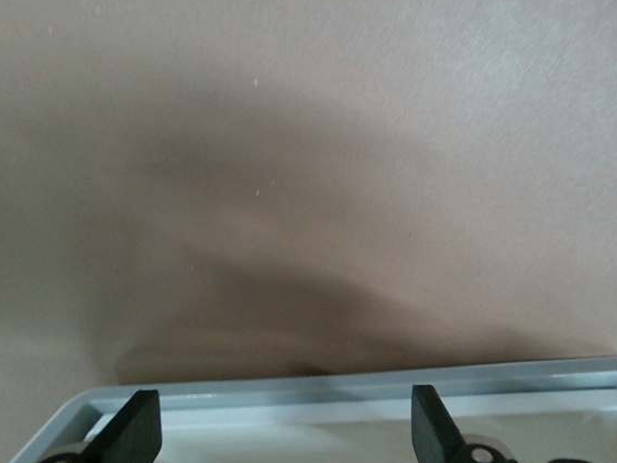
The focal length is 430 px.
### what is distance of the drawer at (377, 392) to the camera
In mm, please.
The camera is 194 mm from the drawer at (377, 392).

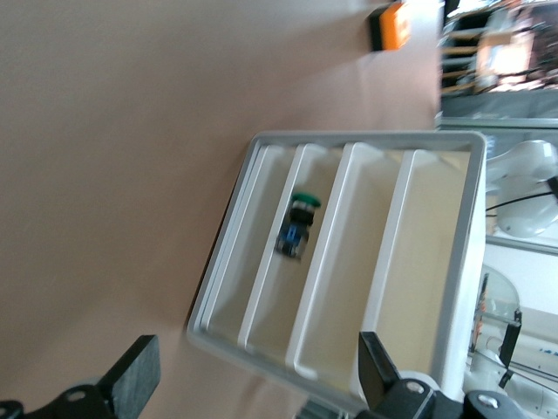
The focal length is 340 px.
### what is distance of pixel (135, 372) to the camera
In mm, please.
The camera is 127 mm from pixel (135, 372).

